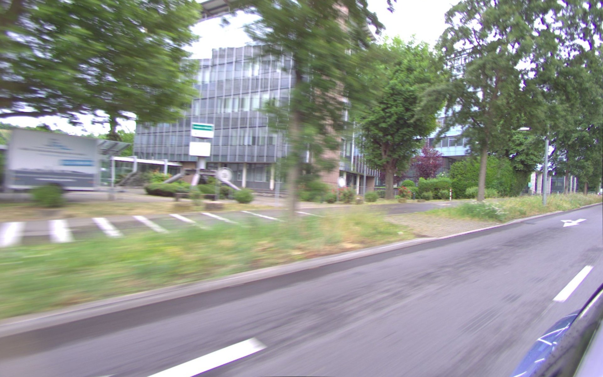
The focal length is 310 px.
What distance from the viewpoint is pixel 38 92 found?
35.9ft

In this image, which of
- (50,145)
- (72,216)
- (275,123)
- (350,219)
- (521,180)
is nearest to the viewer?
(275,123)

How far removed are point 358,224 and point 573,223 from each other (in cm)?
1094

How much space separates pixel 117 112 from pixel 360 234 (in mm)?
11112

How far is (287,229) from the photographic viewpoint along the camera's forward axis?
676cm

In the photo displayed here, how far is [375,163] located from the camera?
25492 mm

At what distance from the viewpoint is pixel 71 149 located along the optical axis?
1182cm

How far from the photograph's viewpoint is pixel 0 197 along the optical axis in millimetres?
11991

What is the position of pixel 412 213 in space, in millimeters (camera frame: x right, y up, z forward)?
(5207, -1237, 14160)

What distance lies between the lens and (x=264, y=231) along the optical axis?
265 inches

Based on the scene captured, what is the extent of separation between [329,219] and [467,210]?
354 inches

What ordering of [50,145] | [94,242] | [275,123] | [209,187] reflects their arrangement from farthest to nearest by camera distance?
[209,187] > [50,145] > [275,123] > [94,242]

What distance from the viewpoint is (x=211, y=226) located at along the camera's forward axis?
6.33m

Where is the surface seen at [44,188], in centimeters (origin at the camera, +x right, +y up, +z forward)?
(-787, -12, 969)

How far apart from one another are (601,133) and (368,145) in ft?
70.2

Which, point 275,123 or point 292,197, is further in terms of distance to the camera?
point 275,123

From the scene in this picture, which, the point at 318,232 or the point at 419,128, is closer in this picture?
the point at 318,232

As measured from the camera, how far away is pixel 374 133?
2367 centimetres

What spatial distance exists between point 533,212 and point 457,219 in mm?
6083

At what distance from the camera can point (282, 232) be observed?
7.01m

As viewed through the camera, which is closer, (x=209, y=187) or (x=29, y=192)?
(x=29, y=192)

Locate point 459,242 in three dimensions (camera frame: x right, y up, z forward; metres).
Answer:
(4.33, -1.48, 8.33)

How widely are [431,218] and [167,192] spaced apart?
52.6 ft
